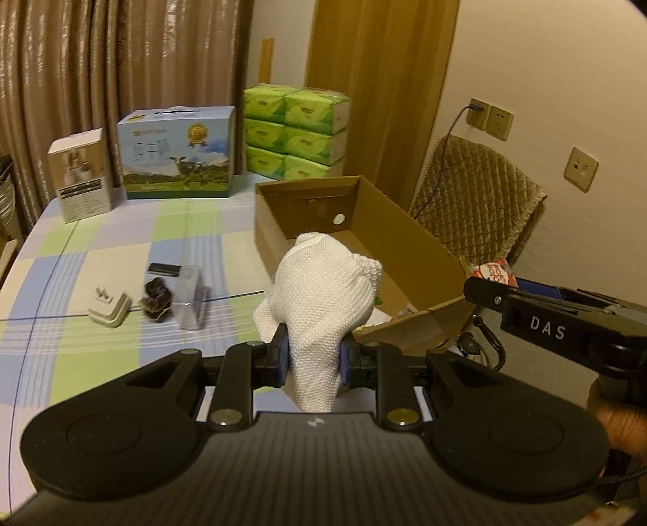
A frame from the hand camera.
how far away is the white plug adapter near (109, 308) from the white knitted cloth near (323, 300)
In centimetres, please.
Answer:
39.2cm.
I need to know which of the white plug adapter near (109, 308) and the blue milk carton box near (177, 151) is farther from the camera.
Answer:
The blue milk carton box.
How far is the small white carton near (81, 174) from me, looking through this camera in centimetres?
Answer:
50.1cm.
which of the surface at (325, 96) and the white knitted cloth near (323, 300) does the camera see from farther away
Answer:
The surface at (325, 96).
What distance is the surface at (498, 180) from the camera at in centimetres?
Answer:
70.9cm.
